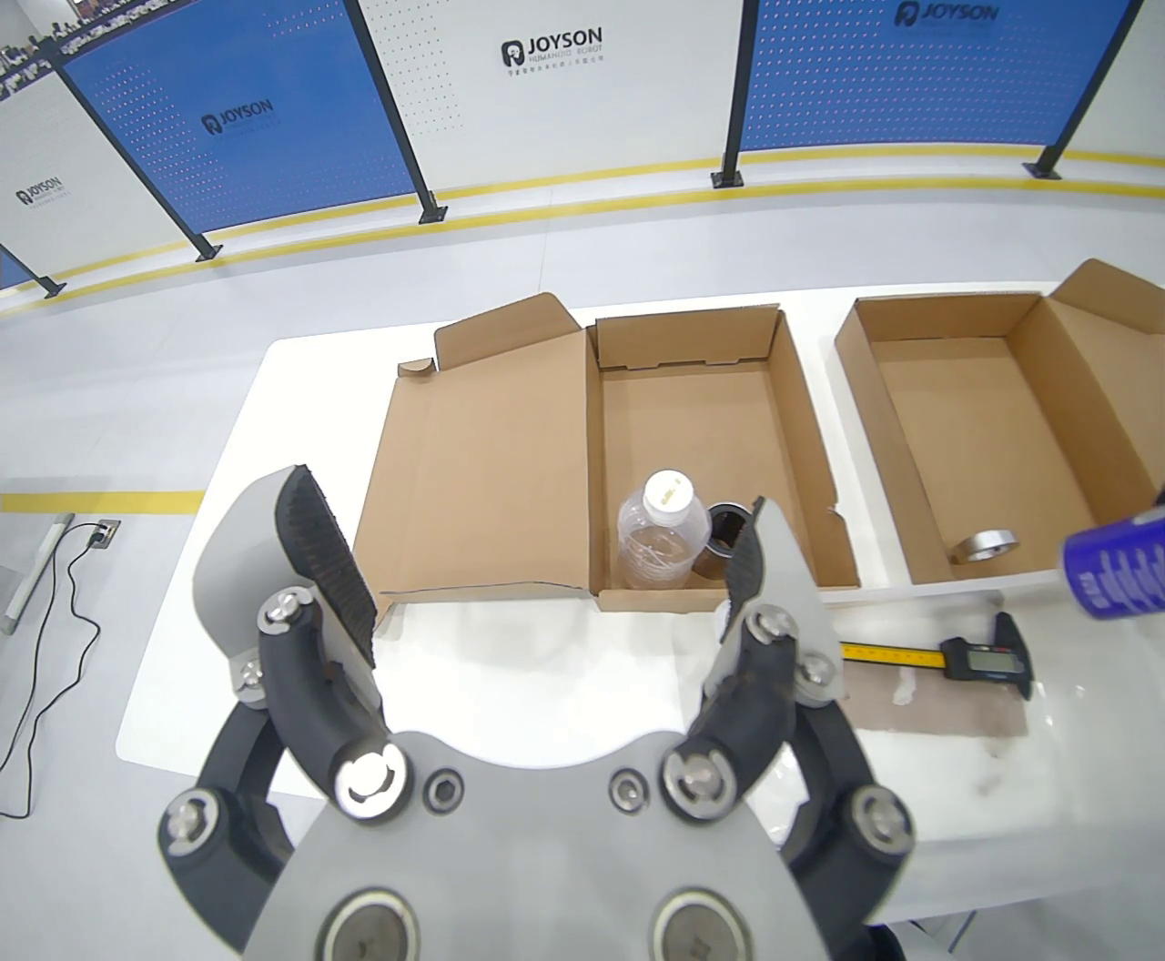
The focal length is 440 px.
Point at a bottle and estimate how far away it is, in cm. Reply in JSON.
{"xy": [665, 525], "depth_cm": 28.4}
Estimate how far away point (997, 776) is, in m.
0.311
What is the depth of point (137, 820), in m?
1.071
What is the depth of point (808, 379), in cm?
50.4
